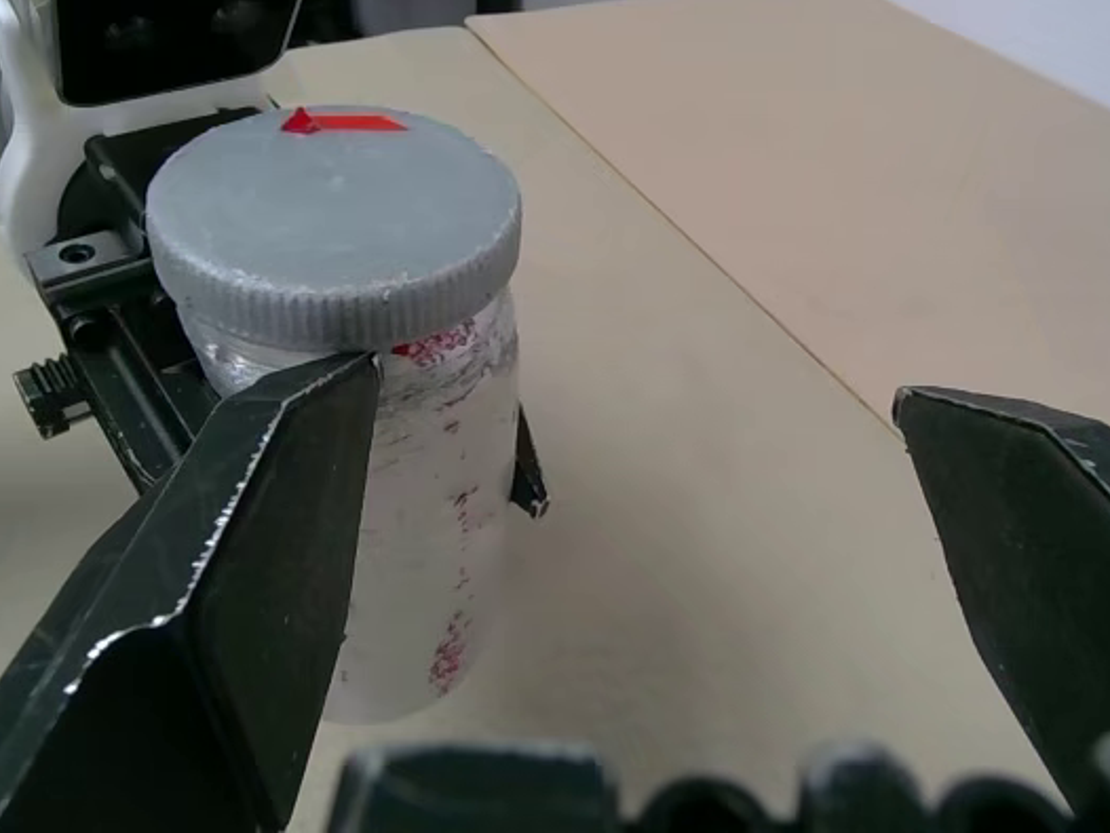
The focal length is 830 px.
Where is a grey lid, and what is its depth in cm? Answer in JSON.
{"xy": [332, 241], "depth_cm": 11.3}
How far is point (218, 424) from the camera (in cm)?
7.2
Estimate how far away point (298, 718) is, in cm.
7.1
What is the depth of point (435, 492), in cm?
13.4
